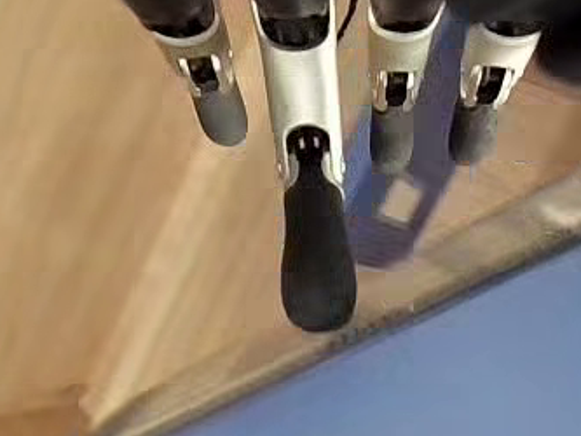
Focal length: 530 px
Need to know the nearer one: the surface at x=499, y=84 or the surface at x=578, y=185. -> The surface at x=499, y=84.
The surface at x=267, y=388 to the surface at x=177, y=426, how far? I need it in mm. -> 33 millimeters.
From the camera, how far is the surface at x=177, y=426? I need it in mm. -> 161 millimeters.
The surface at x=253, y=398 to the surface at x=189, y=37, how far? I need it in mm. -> 95 millimeters.
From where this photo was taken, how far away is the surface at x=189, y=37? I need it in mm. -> 118 millimeters.
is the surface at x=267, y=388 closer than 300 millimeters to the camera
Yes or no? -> Yes.
